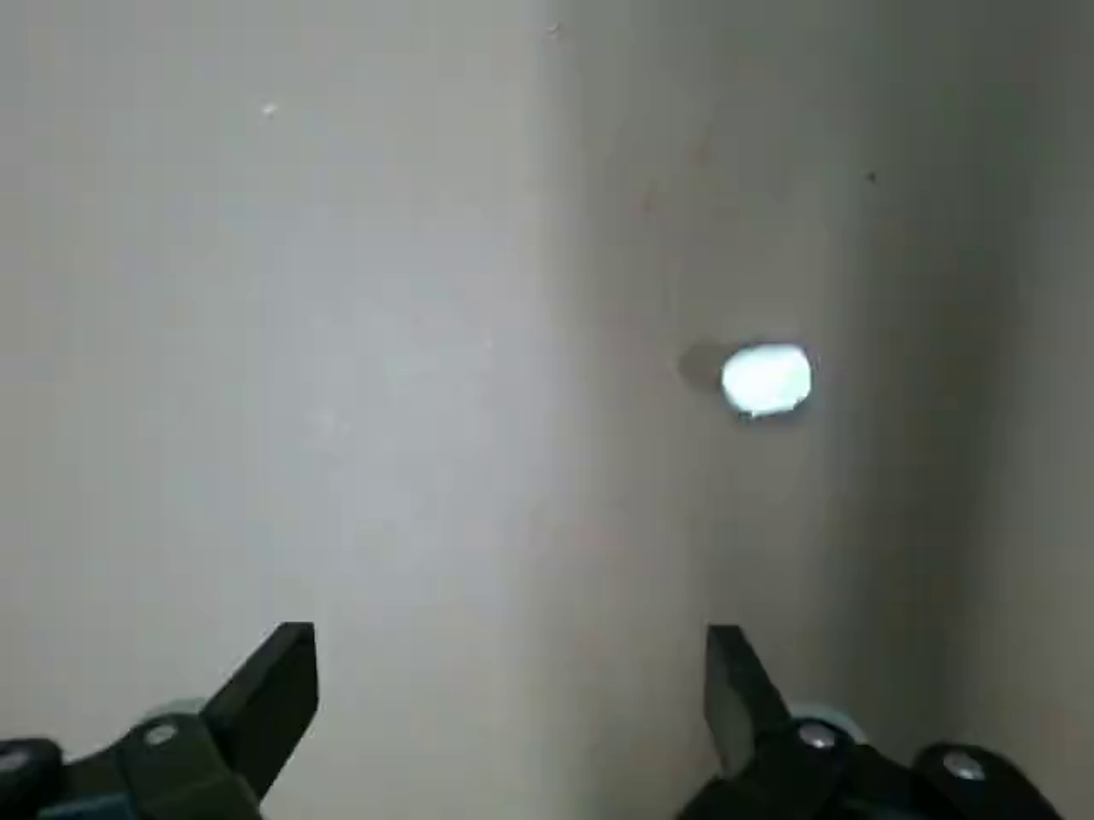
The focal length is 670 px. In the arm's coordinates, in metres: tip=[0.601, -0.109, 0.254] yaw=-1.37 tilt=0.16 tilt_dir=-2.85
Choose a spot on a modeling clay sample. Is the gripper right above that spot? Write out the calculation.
Modeling clay sample: at (766, 376)
Going straight down, the gripper lands at: (536, 385)
Gap right in the image ≈ 0.132 m
Gap up in the image ≈ 0.008 m
Image right, in the arm's axes = (cos(yaw), sin(yaw)) = (cos(-1.37), sin(-1.37)) = (0.199, -0.980)
Image up, in the arm's axes = (-sin(yaw), cos(yaw)) = (0.980, 0.199)
Move = gap right · image right + gap up · image up = 0.132 · (0.199, -0.980) + 0.008 · (0.980, 0.199) = (0.034, -0.128) m
New position = tip + move = (0.601, -0.109) + (0.034, -0.128) = (0.635, -0.237) m
Distance to move = √(0.034² + (-0.128)²) = 0.132 m
Lined up (within 0.02 m)? 0.132 ≥ 0.02, so no
